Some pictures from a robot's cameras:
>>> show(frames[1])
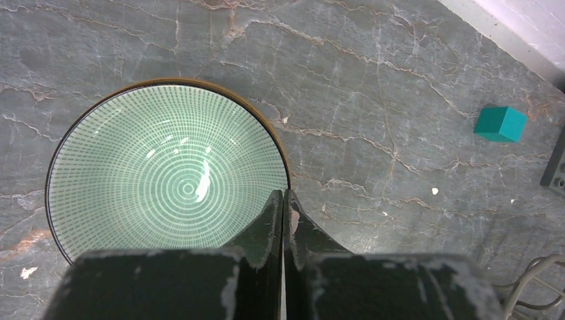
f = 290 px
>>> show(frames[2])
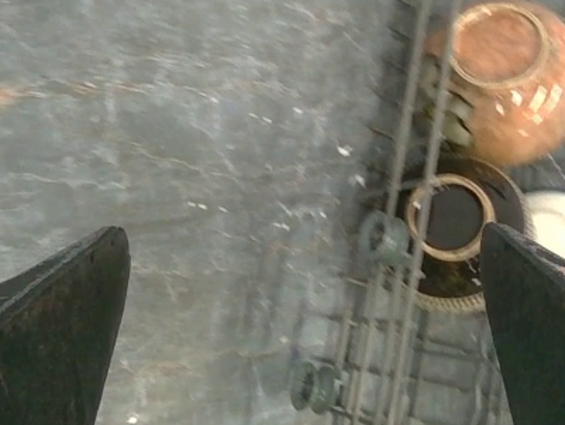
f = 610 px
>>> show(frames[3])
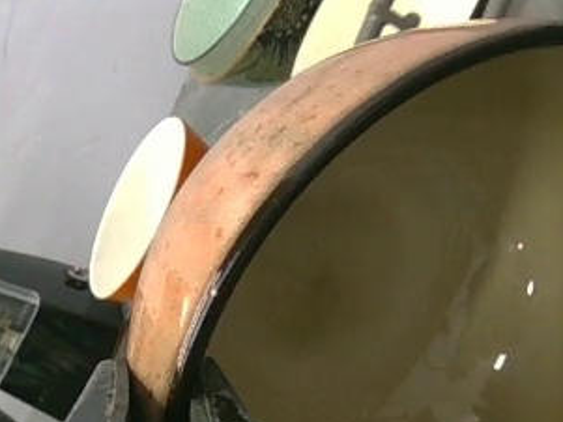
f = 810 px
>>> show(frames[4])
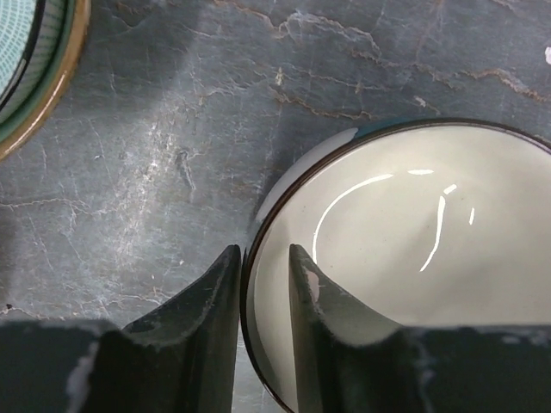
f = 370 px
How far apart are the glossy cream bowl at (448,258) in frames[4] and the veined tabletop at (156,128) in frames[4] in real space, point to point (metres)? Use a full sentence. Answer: As the crow flies, the glossy cream bowl at (448,258) in frames[4] to the veined tabletop at (156,128) in frames[4] is 0.133 m.
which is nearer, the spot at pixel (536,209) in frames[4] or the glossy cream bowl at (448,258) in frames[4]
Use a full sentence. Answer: Between the spot at pixel (536,209) in frames[4] and the glossy cream bowl at (448,258) in frames[4], the lens is nearest to the spot at pixel (536,209) in frames[4].
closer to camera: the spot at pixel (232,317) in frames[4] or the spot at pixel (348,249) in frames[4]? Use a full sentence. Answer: In the depth comparison of the spot at pixel (232,317) in frames[4] and the spot at pixel (348,249) in frames[4], the closer one is the spot at pixel (232,317) in frames[4].
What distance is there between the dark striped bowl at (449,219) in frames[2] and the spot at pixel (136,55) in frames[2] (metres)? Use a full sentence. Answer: The dark striped bowl at (449,219) in frames[2] and the spot at pixel (136,55) in frames[2] are 0.223 m apart.
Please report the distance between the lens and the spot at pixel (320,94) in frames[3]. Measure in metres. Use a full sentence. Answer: The spot at pixel (320,94) in frames[3] sits 0.140 m from the camera.
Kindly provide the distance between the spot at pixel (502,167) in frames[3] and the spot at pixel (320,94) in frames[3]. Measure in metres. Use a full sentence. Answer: In the real scene, the spot at pixel (502,167) in frames[3] and the spot at pixel (320,94) in frames[3] are separated by 0.061 m, point to point.
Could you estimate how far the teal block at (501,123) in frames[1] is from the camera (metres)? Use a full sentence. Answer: Seen from the camera, the teal block at (501,123) in frames[1] lies at a depth of 0.250 m.
